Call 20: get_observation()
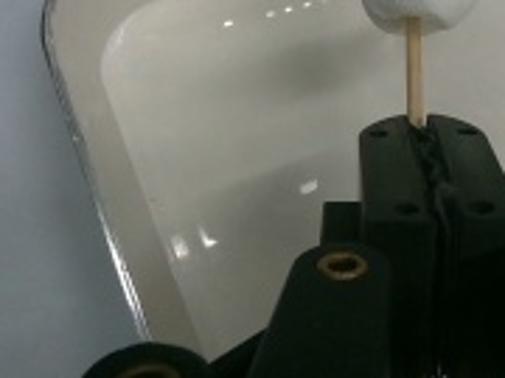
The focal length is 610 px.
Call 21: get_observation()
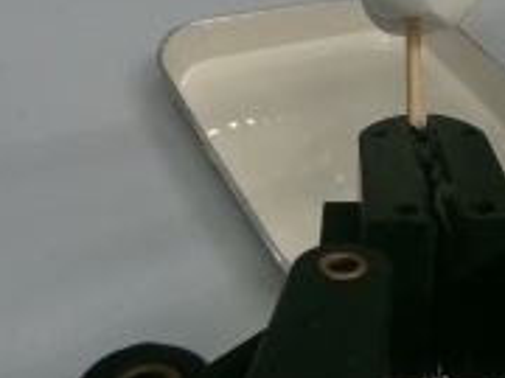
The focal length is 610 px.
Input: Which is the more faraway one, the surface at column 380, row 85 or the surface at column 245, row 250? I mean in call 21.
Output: surface at column 380, row 85
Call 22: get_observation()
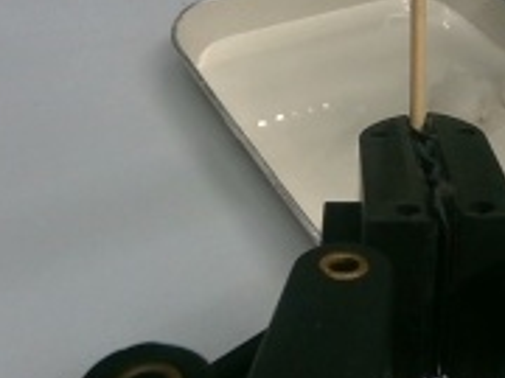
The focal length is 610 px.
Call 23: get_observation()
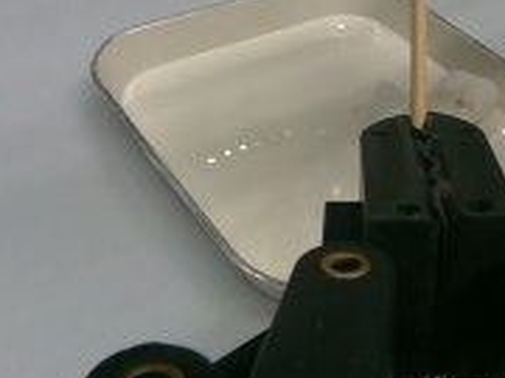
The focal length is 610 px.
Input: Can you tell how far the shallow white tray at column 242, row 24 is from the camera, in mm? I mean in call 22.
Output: 264
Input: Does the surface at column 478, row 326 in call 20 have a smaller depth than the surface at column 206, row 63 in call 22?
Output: yep
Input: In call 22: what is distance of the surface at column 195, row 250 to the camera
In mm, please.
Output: 195
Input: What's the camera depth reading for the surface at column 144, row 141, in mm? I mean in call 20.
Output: 142
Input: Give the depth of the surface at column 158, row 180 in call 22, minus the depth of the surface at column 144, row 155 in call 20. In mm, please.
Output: 73
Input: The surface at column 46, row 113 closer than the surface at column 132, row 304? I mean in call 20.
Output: nope
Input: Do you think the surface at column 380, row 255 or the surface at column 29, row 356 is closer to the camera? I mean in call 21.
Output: surface at column 380, row 255
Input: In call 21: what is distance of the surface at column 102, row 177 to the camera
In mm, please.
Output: 231
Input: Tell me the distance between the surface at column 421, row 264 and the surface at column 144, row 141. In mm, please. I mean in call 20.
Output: 83
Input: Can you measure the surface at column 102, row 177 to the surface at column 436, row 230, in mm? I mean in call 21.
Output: 173
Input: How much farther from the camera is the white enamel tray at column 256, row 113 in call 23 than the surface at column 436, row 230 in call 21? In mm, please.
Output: 170
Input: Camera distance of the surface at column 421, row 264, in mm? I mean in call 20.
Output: 76
